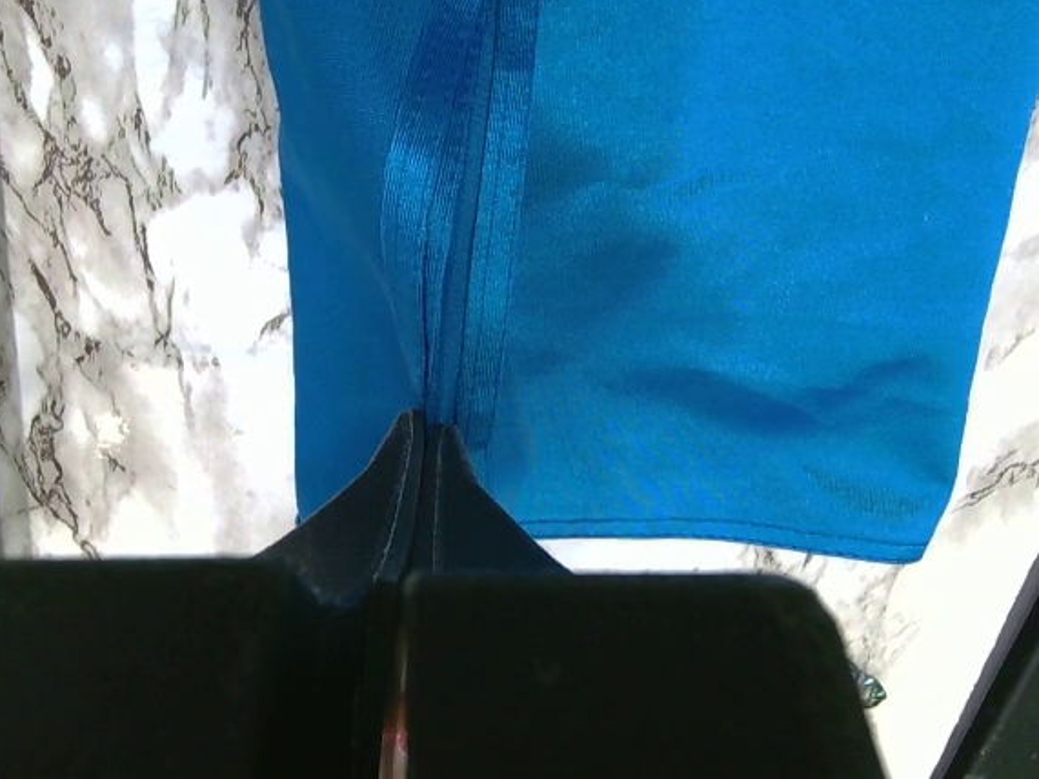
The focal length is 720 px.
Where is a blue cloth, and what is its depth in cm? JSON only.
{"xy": [648, 182], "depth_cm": 17.3}
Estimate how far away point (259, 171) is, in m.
0.17
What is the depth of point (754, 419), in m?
0.20
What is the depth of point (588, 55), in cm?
16.3
